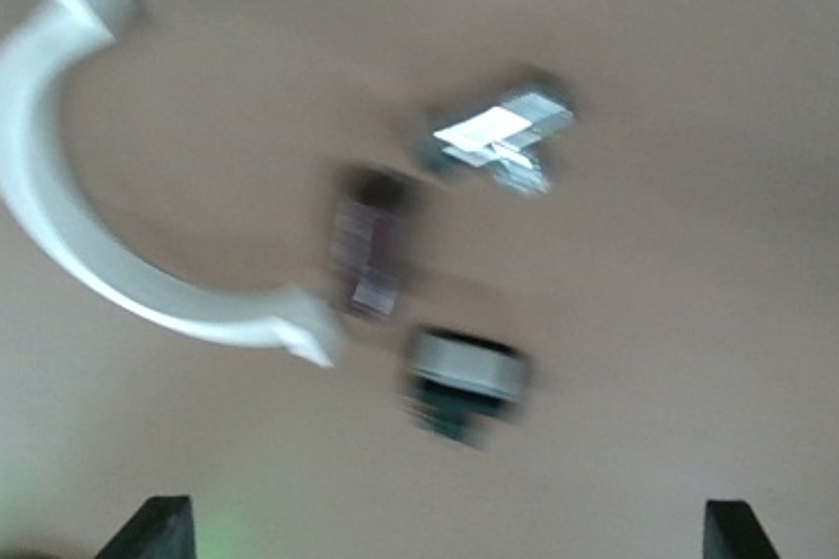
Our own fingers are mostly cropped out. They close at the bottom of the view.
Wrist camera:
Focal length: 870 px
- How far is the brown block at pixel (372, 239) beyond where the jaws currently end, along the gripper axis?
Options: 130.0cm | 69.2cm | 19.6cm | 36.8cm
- 19.6cm
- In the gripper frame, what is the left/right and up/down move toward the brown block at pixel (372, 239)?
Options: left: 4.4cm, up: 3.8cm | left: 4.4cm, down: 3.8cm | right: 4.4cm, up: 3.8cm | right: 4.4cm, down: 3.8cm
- left: 4.4cm, up: 3.8cm
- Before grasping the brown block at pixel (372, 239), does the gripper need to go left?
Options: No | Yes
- Yes
